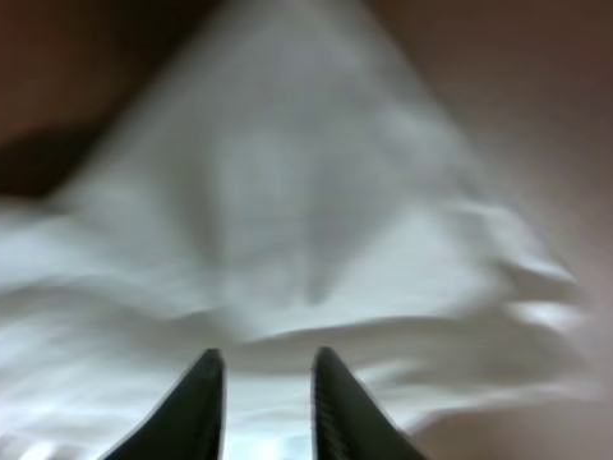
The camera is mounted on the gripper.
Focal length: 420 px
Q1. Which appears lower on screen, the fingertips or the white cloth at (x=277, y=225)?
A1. the fingertips

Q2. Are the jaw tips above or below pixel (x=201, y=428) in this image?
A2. above

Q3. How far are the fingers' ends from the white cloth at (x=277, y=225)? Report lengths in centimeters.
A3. 5.5 cm

